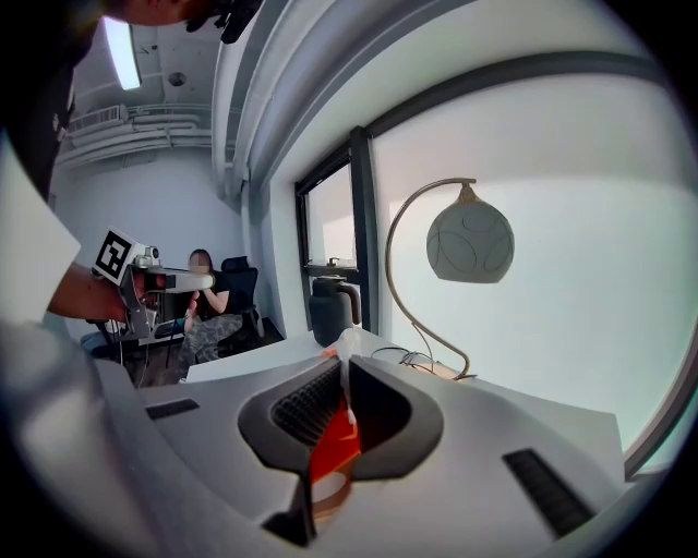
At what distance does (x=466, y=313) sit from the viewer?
0.600m

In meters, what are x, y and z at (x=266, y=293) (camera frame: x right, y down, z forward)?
(-1.167, 0.226, 2.233)

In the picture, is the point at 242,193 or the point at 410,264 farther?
the point at 242,193

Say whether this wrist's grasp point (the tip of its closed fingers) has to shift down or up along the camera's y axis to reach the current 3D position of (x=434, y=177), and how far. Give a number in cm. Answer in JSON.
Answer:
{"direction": "up", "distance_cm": 49.9}

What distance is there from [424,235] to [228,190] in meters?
2.374

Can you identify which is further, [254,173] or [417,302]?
[254,173]

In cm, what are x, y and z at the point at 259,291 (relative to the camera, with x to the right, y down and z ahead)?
(-134.3, 20.5, 232.3)

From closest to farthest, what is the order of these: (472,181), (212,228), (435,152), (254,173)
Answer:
(472,181) < (435,152) < (254,173) < (212,228)

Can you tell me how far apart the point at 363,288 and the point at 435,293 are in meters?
0.399

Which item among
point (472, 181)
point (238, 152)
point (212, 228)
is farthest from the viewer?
point (212, 228)

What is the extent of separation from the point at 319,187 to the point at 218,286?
1226 millimetres

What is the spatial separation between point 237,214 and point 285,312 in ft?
5.485

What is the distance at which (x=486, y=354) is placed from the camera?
0.531 meters

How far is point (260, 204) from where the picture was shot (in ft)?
6.075

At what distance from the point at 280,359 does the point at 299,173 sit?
1492 millimetres

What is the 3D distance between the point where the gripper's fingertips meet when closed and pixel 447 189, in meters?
0.768

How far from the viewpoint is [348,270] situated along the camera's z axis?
3.566ft

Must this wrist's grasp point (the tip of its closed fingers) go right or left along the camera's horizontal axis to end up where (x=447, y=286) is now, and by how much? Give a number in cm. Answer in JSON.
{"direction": "right", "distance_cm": 44.5}

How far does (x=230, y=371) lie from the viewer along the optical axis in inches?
15.05

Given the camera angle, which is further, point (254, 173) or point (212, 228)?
point (212, 228)

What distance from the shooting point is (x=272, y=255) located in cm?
157.8

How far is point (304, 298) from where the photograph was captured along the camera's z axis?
5.726ft

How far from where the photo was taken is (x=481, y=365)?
549mm

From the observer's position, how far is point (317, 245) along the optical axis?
1.501 m

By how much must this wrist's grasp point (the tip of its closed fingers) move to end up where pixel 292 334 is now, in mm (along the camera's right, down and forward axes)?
(-597, 566, 1612)

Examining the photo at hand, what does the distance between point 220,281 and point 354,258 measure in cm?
120.3

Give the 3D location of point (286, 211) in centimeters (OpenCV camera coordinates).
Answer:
(-60.0, -64.8, 149.6)
